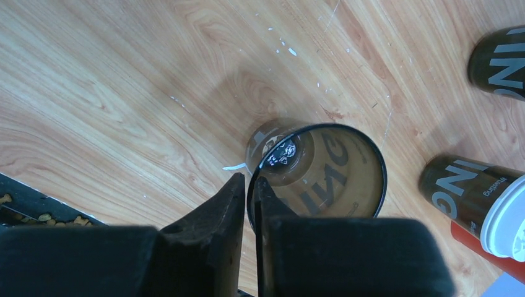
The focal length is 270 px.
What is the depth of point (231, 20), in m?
0.198
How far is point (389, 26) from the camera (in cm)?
24.2
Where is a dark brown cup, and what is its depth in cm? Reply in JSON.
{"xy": [496, 62], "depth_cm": 25.5}
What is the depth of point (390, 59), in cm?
25.4
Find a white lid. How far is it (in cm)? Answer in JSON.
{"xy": [502, 239], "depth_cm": 23.4}
